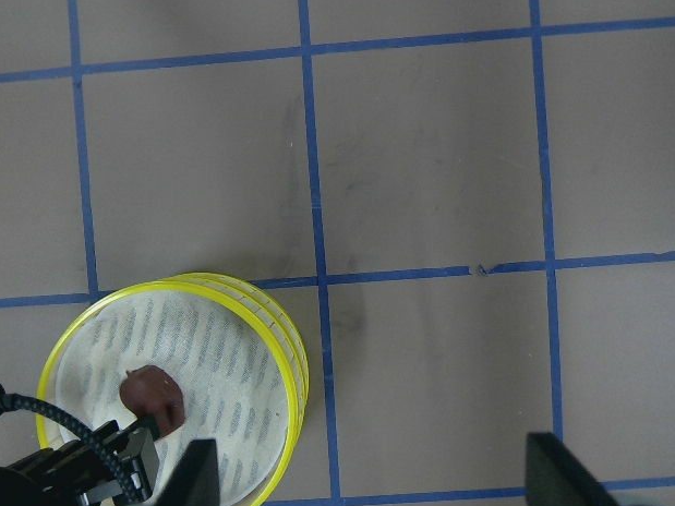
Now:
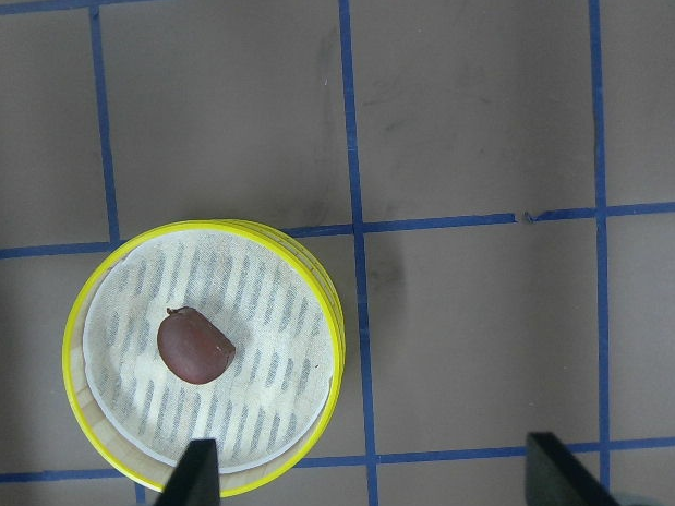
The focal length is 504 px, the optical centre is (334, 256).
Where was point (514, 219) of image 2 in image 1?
[468, 272]
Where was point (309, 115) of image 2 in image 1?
[275, 175]
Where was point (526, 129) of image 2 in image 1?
[477, 188]
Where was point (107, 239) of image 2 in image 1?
[86, 291]
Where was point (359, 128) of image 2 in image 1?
[322, 187]
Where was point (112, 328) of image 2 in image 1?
[85, 379]
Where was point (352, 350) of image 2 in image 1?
[317, 396]
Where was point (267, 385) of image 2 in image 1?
[230, 434]
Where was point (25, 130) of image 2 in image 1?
[12, 189]
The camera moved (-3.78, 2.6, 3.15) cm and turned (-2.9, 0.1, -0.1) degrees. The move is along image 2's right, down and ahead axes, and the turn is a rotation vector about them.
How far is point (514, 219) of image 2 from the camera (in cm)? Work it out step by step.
Match in image 1: (468, 272)
Lens distortion: small
Corrected for the turn = (468, 272) rotated by (2.9, -0.1, 0.1) degrees = (467, 247)
Disparity in x = 467 - 514 = -47 px
Pixels from centre = 467 - 334 = 133 px
Depth = (focal length × move right - pixels from centre × move ahead) / disparity = (504 × (-3.78) - 133 × 3.15) / (-47) = (-1905.12 - 418.95) / (-47) = -2324.07 / (-47) = 49.4 cm
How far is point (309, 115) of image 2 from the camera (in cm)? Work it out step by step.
Match in image 1: (275, 175)
Lens distortion: small
Corrected for the turn = (275, 175) rotated by (2.9, -0.1, 0.1) degrees = (274, 148)
Disparity in x = 274 - 309 = -35 px
Pixels from centre = 274 - 334 = -60 px
Depth = (focal length × move right - pixels from centre × move ahead) / disparity = (504 × (-3.78) - (-60) × 3.15) / (-35) = (-1905.12 - (-189)) / (-35) = -1716.12 / (-35) = 49.0 cm
